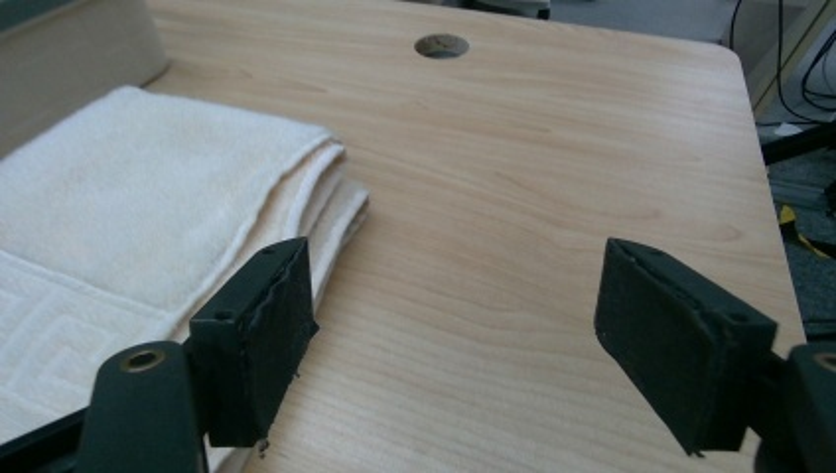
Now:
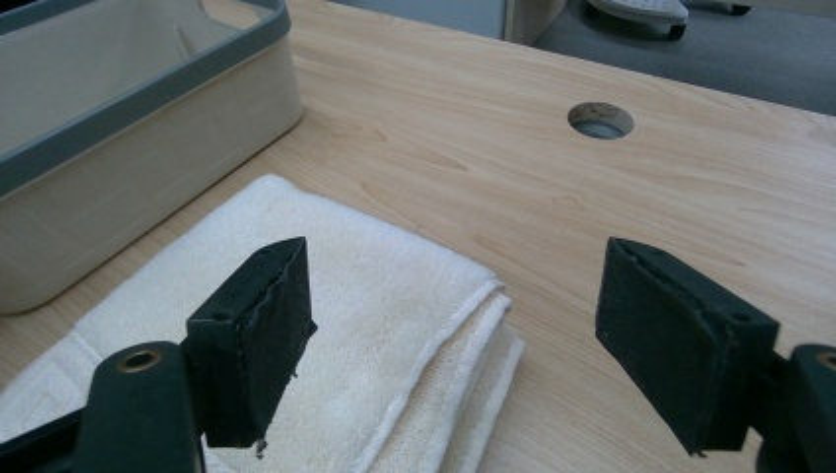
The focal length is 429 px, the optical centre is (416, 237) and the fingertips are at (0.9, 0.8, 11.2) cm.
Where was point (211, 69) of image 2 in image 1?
[52, 1]
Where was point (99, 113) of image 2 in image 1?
out of view
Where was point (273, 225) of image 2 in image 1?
[130, 117]
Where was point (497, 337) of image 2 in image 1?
[341, 184]
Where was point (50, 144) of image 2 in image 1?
out of view
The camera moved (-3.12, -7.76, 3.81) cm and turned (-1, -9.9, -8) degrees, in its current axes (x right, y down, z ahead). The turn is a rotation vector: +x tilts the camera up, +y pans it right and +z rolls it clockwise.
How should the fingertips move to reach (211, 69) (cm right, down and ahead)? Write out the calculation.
In image 1: (52, 1)
Lens distortion: small
Corrected for the turn = (52, 1) rotated by (1, 9.9, 8) degrees = (193, -21)
Shift in y = -21 − 69 = -90 px
Pixels from centre = -21 − 237 = -258 px
Depth = (focal length × move down − pixels from centre × move ahead) / shift = (429 × (-7.76) − (-258) × 3.81) / (-90) = (-3329.04 − (-982.98)) / (-90) = -2346.06 / (-90) = 26.1 cm
Right of the camera = (x − centre x) × depth / focal length = (211 − 416) × 26.1 / 429 = -12.5 cm
Down from the camera = (y − centre y) × depth / focal length = (69 − 237) × 26.1 / 429 = -10.2 cm
From the fingertips = (right, down, depth) − fingertips = (-12.5, -10.2, 26.1) − (0.9, 0.8, 11.2) = (-13.4, -11.0, 14.9) cm
Between the fingers? no
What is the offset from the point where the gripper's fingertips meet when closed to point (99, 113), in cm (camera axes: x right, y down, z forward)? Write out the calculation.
In image 1: out of view, so can't triangulate
Estimated depth ≈ 22.0 cm
Right of the camera ≈ -16.4 cm
Down from the camera ≈ -6.5 cm
From the fingertips = (right, down, depth) − fingertips = (-16.4, -6.5, 22.0) − (0.9, 0.8, 11.2) = (-17.3, -7.3, 10.8) cm
Between the fingers? no
